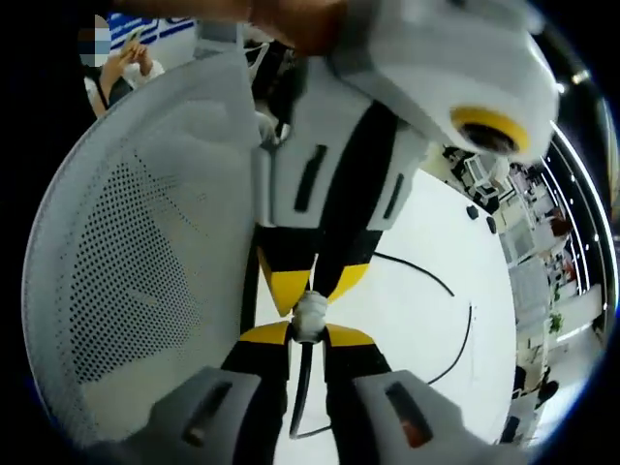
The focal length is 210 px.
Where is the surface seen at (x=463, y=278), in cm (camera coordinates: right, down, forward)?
(43.2, 12.2, 44.8)

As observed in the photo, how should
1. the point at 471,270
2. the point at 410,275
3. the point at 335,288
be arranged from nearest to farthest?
the point at 335,288
the point at 410,275
the point at 471,270

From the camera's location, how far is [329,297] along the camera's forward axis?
122 millimetres

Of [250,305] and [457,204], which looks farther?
[457,204]

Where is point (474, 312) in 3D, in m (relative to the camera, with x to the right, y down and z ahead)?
(0.471, 0.222, 0.414)

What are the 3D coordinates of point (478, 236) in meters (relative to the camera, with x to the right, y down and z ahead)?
(0.655, 0.007, 0.599)

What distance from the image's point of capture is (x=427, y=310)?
1.161 feet

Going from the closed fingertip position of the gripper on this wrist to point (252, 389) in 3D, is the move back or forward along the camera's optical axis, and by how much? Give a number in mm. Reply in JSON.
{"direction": "back", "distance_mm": 76}

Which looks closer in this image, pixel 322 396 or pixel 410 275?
pixel 322 396

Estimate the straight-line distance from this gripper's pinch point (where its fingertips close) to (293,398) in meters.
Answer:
0.181

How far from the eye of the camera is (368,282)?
332 mm

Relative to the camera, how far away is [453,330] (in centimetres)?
35.7

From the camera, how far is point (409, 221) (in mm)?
445

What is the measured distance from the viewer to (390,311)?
322 millimetres

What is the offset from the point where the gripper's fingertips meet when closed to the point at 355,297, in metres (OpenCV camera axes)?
(0.068, 0.038, 0.185)

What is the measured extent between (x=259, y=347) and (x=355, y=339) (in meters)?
0.045

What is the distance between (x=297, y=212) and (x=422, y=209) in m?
0.525

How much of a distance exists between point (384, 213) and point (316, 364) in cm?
24.3

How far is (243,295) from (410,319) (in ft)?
0.975

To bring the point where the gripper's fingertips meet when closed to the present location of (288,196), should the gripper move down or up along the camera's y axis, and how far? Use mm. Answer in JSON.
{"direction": "up", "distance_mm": 75}

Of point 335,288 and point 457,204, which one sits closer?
point 335,288

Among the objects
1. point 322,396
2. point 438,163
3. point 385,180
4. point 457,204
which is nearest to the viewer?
point 385,180

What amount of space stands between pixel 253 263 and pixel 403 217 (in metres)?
0.347

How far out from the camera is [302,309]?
106 millimetres

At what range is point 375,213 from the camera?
97mm

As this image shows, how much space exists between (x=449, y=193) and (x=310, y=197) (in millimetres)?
769

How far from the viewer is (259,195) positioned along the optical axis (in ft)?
0.215
